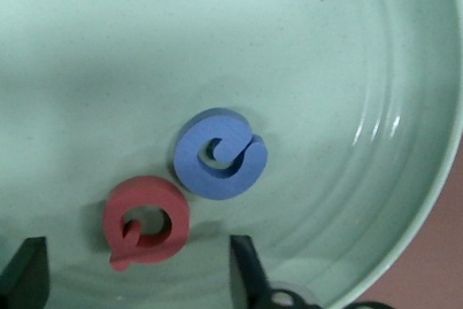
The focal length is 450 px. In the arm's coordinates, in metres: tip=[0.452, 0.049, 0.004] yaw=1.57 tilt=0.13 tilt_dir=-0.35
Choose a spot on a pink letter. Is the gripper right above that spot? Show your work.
Pink letter: pixel (147, 223)
Where the gripper would land: (137, 254)
Gap right in the picture ~ 0.003 m
Gap up in the picture ~ 0.009 m
Picture right, in the arm's axes = (cos(yaw), sin(yaw)) = (cos(1.57), sin(1.57)) = (0.001, 1.000)
Picture up, in the arm's axes = (-sin(yaw), cos(yaw)) = (-1.000, 0.001)
Move = gap right * picture right + gap up * picture up = 0.003 * (0.001, 1.000) + 0.009 * (-1.000, 0.001) = (-0.009, 0.003) m
New position = tip + move = (0.452, 0.049) + (-0.009, 0.003) = (0.443, 0.052) m
Length of the move = sqrt((-0.009)**2 + 0.003**2) = 0.009 m
Lined up (within 0.02 m)? 0.009 < 0.02, so yes
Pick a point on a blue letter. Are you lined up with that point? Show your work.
Blue letter: pixel (220, 153)
Where the gripper would land: (137, 254)
Gap right in the picture ~ 0.029 m
Gap up in the picture ~ 0.040 m
Picture right, in the arm's axes = (cos(yaw), sin(yaw)) = (cos(1.57), sin(1.57)) = (0.001, 1.000)
Picture up, in the arm's axes = (-sin(yaw), cos(yaw)) = (-1.000, 0.001)
Move = gap right * picture right + gap up * picture up = 0.029 * (0.001, 1.000) + 0.040 * (-1.000, 0.001) = (-0.040, 0.029) m
New position = tip + move = (0.452, 0.049) + (-0.040, 0.029) = (0.412, 0.078) m
Length of the move = sqrt((-0.040)**2 + 0.029**2) = 0.049 m
Lined up (within 0.02 m)? 0.049 >= 0.02, so no
